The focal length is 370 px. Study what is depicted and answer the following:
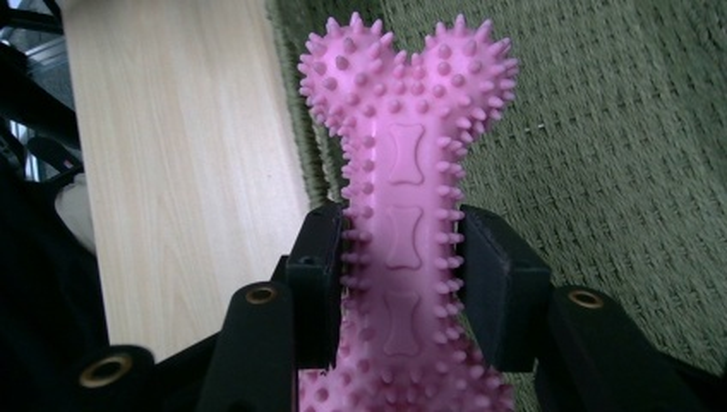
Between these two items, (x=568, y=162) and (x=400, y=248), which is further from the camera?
(x=568, y=162)

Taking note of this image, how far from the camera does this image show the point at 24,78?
45.9 cm

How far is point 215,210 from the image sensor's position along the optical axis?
0.304m

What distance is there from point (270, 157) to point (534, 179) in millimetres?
199

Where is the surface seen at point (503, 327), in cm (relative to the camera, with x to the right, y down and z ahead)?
(2.6, 2.3, 6.9)

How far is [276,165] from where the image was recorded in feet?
0.982

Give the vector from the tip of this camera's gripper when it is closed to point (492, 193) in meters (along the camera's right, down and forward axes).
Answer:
(0.081, -0.015, 0.145)

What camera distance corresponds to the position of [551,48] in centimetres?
26.3

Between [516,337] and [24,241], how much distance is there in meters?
0.516

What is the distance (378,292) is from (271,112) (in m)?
0.262

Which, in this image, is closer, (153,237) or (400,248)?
(400,248)

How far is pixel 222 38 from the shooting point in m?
0.329

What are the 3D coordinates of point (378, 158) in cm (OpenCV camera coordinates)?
(0.3, -1.0, 7.8)

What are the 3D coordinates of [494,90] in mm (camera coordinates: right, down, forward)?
(28, -25, 79)

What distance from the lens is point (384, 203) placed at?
0.253ft

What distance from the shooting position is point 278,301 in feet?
0.208

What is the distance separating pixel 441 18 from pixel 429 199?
25.6cm

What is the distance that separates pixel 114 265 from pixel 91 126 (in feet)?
0.440

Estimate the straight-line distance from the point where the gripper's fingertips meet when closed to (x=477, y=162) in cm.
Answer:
17.0

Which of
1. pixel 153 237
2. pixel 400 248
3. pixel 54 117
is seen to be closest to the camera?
pixel 400 248

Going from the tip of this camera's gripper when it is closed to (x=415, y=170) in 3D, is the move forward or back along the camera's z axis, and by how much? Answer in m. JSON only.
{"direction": "back", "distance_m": 0.036}

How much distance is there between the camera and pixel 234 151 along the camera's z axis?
30.9cm

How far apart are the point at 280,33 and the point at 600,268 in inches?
9.24

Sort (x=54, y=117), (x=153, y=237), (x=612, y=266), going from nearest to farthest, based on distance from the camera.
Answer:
1. (x=612, y=266)
2. (x=153, y=237)
3. (x=54, y=117)

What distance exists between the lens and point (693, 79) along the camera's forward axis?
241 millimetres

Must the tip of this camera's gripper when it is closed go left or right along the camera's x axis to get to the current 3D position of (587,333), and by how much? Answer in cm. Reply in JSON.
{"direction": "right", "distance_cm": 2.4}

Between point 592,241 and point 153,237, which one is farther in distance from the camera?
point 153,237
